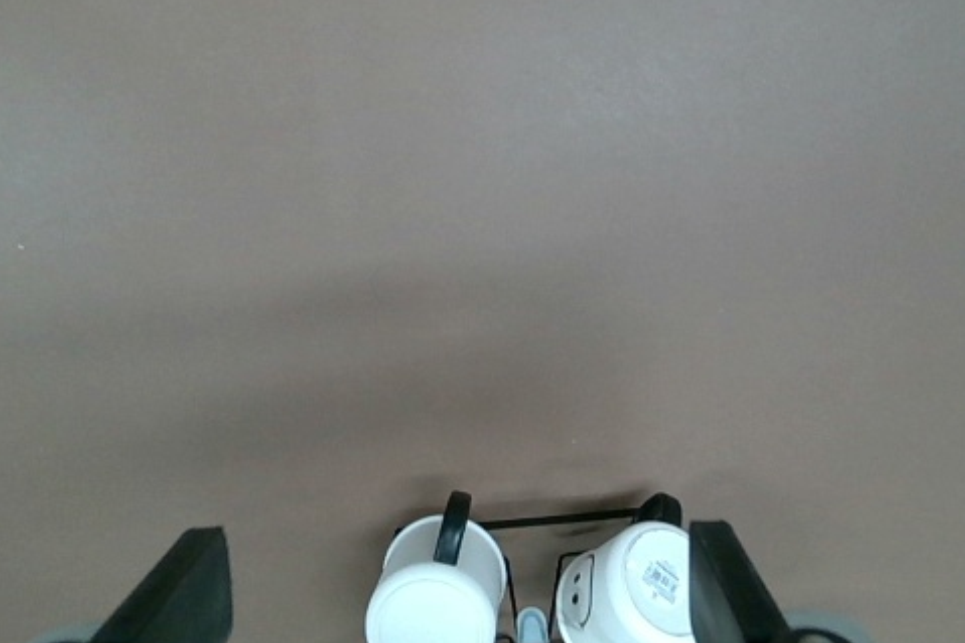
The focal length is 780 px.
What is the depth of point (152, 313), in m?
0.64
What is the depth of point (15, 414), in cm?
65.3
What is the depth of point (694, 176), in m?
0.62
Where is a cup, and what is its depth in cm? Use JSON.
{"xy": [434, 607], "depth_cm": 51.2}
